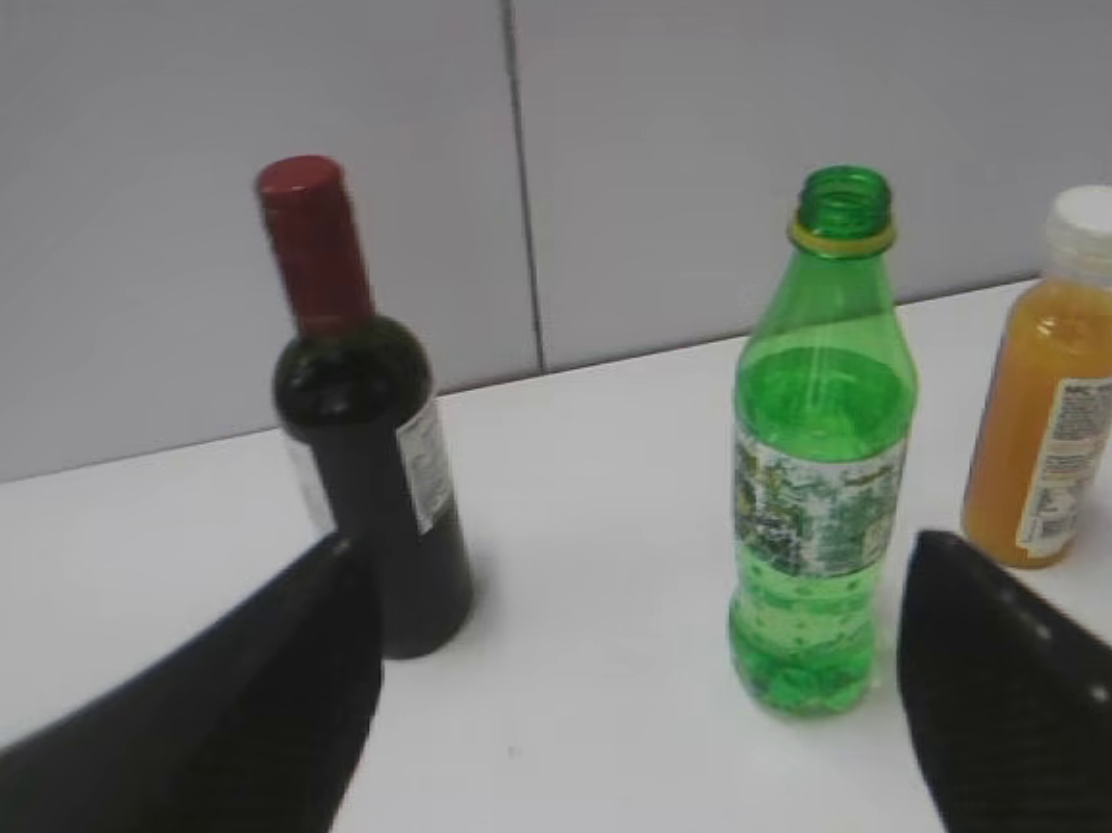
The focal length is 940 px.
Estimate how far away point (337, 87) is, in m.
0.437
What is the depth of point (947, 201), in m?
0.587
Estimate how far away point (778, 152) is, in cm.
52.8
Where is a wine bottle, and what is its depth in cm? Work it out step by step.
Pixel: (353, 378)
Edge pixels: (284, 427), (433, 383)
Size in pixels = sqrt((433 - 284)^2 + (427 - 383)^2) = 155 px
Physical size: about 5.3 cm
Depth = focal length * physical size / size in pixels = 940 * 5.3 / 155 = 32.1 cm
